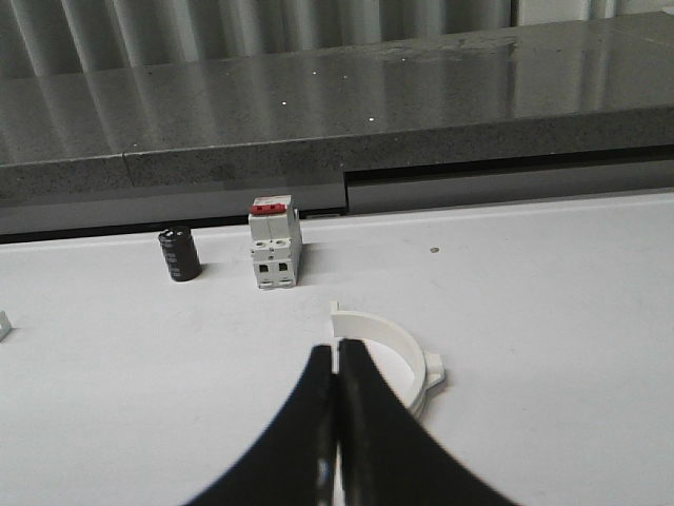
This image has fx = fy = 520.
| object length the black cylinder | 2.1 in. |
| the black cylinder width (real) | 1.2 in. |
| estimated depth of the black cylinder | 19.2 in. |
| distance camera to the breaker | 18.1 in. |
